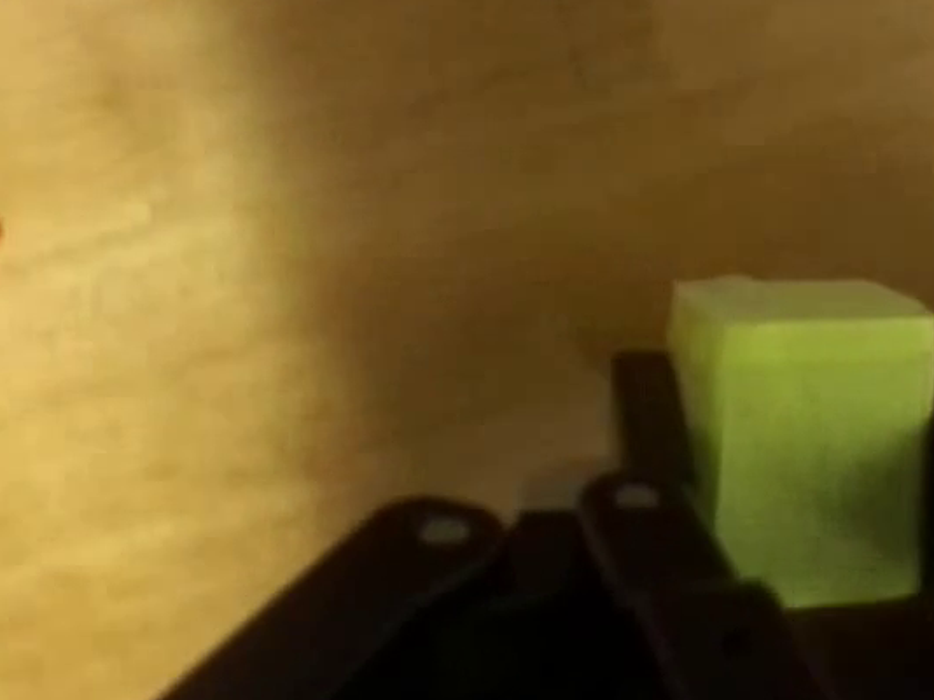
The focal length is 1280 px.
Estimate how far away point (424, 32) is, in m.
0.17
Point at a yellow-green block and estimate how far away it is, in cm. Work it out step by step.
Position in the image: (805, 359)
Edge pixels: (804, 282), (804, 606)
Apparent size = 606 - 282 = 324 px
Actual size ≈ 4.0 cm
Depth = focal length · actual size / apparent size = 1280 · 4.0 / 324 = 15.8 cm
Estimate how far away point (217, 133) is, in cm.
17.7
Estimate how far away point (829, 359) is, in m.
0.15
